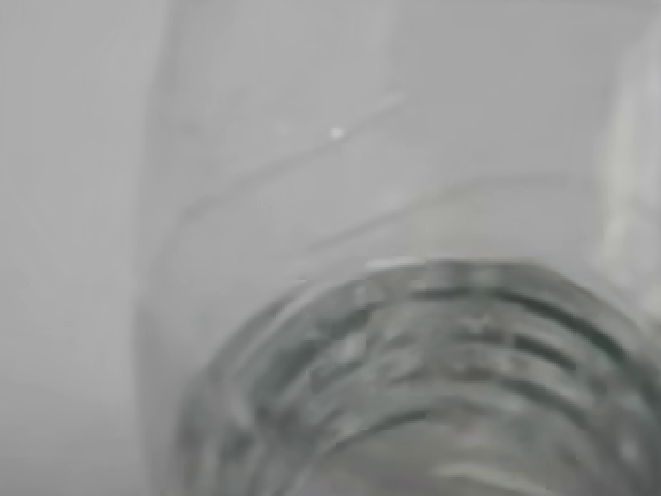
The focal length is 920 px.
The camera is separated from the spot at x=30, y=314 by 8.4 inches.
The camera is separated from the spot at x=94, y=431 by 7.4 inches.
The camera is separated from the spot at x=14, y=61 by 12.0 inches.
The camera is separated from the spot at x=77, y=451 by 7.2 inches.
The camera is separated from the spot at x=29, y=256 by 9.0 inches.
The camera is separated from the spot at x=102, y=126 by 10.9 inches.
